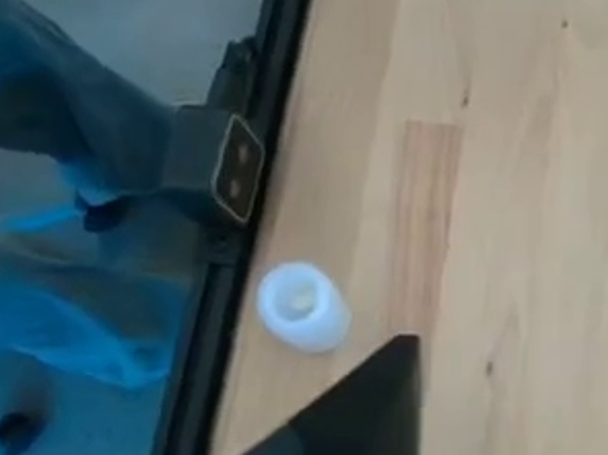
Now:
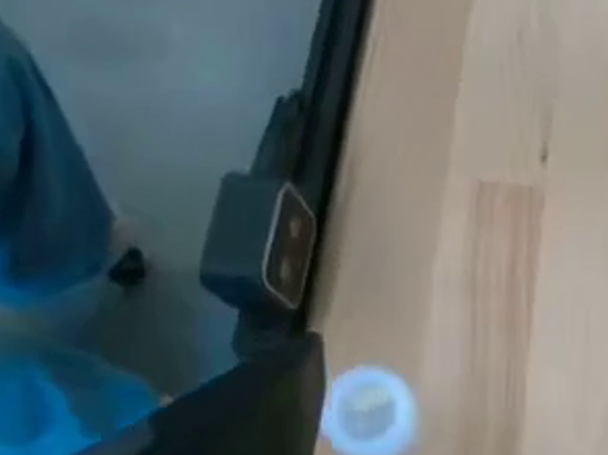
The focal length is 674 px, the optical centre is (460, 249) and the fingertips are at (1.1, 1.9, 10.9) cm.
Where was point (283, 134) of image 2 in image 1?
[236, 73]
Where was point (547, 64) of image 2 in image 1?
[472, 18]
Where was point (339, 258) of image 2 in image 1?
[284, 182]
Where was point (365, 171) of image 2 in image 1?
[308, 110]
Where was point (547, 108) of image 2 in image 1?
[470, 57]
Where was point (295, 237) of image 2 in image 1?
[244, 162]
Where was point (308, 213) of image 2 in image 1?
[255, 142]
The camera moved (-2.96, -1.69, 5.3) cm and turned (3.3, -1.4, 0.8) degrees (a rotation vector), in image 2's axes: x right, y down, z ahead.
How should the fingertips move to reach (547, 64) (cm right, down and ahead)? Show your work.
Match in image 1: (472, 18)
Lens distortion: small
Without the rotation = (472, 18) rotated by (-3.3, 1.4, -0.8) degrees = (485, 60)
Shift in x = 485 - 547 = -62 px
Pixels from centre = 485 - 460 = 25 px
Depth = (focal length × move right - pixels from centre × move ahead) / shift = (674 × (-2.96) - 25 × 5.3) / (-62) = (-1995.04 - 132.5) / (-62) = -2127.54 / (-62) = 34.3 cm
Right of the camera = (x - centre x) × depth / focal length = (547 - 460) × 34.3 / 674 = 4.4 cm
Down from the camera = (y - centre y) × depth / focal length = (64 - 249) × 34.3 / 674 = -9.4 cm
From the fingertips = (right, down, depth) - fingertips = (4.4, -9.4, 34.3) - (1.1, 1.9, 10.9) = (3.3, -11.3, 23.4) cm
Between the fingers? no
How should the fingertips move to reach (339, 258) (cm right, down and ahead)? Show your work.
Match in image 1: (284, 182)
Lens distortion: small
Without the rotation = (284, 182) rotated by (-3.3, 1.4, -0.8) degrees = (302, 224)
Shift in x = 302 - 339 = -37 px
Pixels from centre = 302 - 460 = -158 px
Depth = (focal length × move right - pixels from centre × move ahead) / shift = (674 × (-2.96) - (-158) × 5.3) / (-37) = (-1995.04 - (-837.4)) / (-37) = -1157.64 / (-37) = 31.3 cm
Right of the camera = (x - centre x) × depth / focal length = (339 - 460) × 31.3 / 674 = -5.6 cm
Down from the camera = (y - centre y) × depth / focal length = (258 - 249) × 31.3 / 674 = 0.4 cm
From the fingertips = (right, down, depth) - fingertips = (-5.6, 0.4, 31.3) - (1.1, 1.9, 10.9) = (-6.7, -1.5, 20.4) cm
Between the fingers? no
